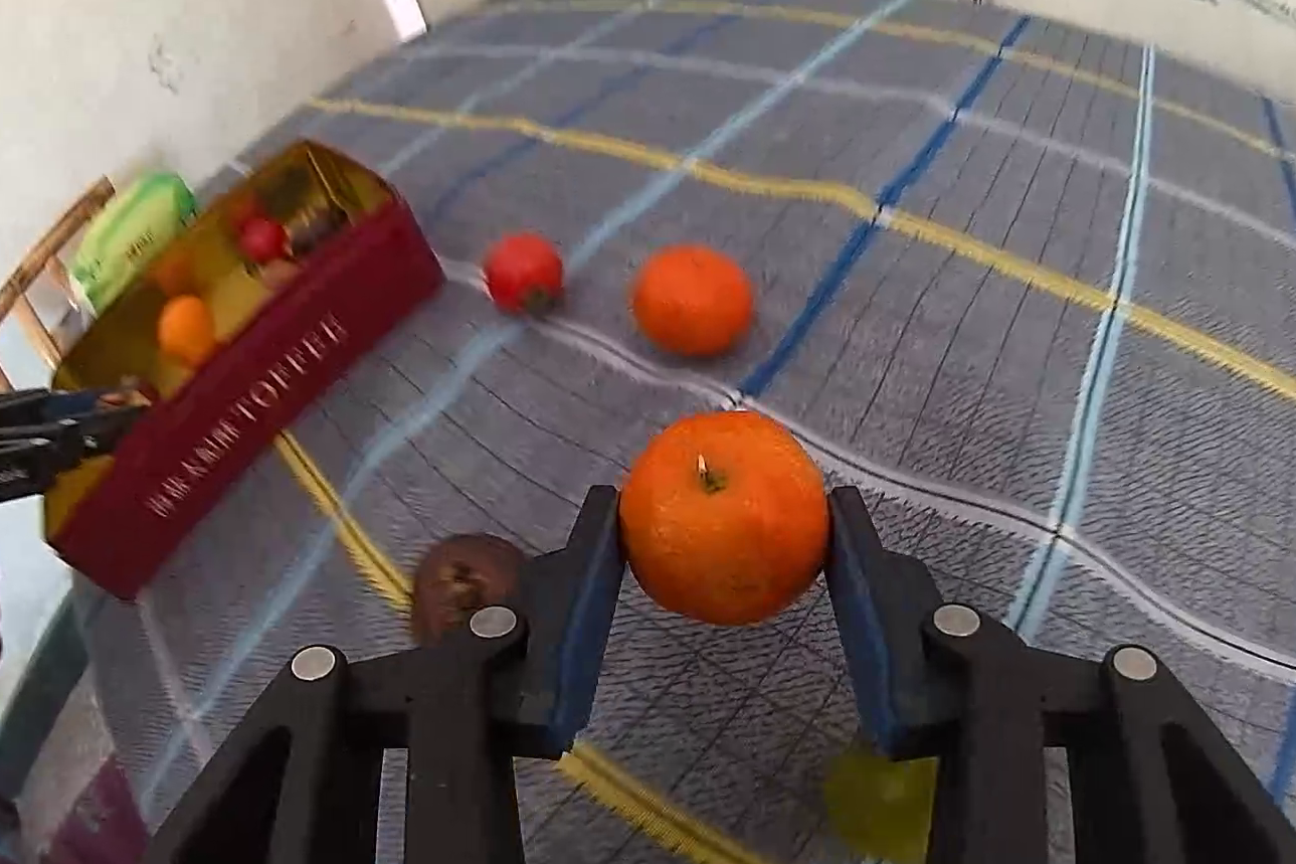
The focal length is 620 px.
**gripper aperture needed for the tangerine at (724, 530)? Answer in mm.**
37 millimeters wide.

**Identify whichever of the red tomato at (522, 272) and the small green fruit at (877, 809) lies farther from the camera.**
That would be the red tomato.

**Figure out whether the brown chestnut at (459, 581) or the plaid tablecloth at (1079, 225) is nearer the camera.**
The brown chestnut.

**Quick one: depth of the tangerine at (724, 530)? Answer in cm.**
10.1 centimeters or so.

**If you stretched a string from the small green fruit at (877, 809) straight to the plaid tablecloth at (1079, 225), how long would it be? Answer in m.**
roughly 0.235 meters

